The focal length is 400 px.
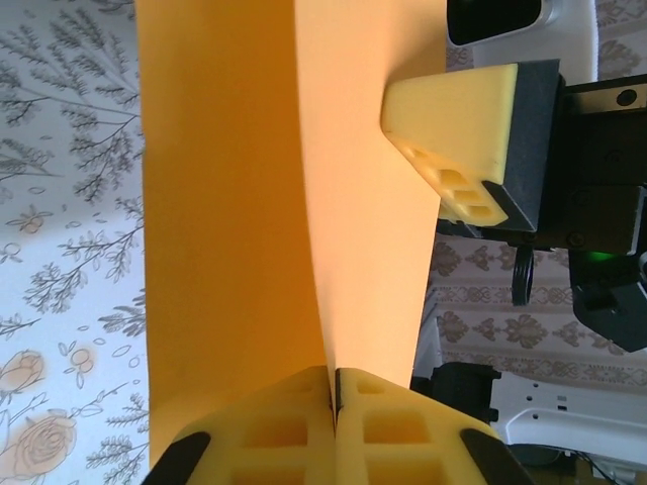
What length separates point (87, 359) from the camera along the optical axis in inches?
8.25

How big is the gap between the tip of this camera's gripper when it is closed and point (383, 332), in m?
0.04

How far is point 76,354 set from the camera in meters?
0.20

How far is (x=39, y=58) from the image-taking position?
0.20 m

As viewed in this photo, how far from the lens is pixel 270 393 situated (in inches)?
3.02

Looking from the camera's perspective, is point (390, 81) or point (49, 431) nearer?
point (390, 81)

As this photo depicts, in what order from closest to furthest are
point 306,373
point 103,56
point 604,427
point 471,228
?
point 306,373 < point 471,228 < point 103,56 < point 604,427

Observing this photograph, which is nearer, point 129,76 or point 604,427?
point 129,76

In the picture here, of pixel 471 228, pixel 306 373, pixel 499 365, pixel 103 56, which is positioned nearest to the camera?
pixel 306 373

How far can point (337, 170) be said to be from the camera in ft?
0.33

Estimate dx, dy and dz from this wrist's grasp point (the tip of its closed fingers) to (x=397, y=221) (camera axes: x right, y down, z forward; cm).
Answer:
(2.0, -4.1, 3.0)

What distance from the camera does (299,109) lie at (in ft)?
0.31

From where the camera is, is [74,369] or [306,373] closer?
[306,373]

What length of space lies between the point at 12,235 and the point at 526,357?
756 mm

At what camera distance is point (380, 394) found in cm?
7.6

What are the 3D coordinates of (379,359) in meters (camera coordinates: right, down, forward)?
(0.017, 0.038, 0.127)

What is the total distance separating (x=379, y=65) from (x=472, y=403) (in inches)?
16.26

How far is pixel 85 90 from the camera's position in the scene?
0.21m

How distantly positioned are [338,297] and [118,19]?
0.768 feet

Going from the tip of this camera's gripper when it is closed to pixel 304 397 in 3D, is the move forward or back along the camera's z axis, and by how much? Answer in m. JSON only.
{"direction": "back", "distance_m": 0.019}

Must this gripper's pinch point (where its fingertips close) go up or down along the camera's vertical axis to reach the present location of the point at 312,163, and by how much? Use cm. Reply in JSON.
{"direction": "up", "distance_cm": 5.4}

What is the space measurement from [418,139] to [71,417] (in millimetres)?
218

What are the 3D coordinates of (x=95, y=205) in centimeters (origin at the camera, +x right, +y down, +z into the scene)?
(-12.9, -2.1, 21.7)

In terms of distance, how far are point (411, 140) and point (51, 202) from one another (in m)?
0.18

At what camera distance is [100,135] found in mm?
221

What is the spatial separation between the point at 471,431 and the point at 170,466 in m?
0.05

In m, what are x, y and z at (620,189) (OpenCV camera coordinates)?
(0.101, -0.018, 0.134)
